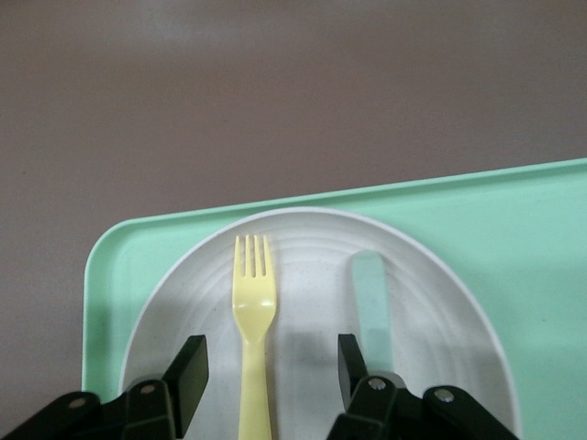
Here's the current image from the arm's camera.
The pale green spoon handle at (x=371, y=302) — real length (mm)? No need to be exact. Format: JSON
Answer: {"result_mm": 61}
How wide is the pale green spoon handle at (x=371, y=302) where the fingers would close on it (mm)? No need to be exact. Format: JSON
Answer: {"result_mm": 16}
Length of the straight line joining the fork at (x=254, y=302) and the plate at (x=313, y=266) (mm)? No need to be exact. Format: JSON
Answer: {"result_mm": 40}
What distance is the pale green spoon handle at (x=371, y=302) from the camera at (mm)? No need to be exact. Format: JSON
Answer: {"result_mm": 183}
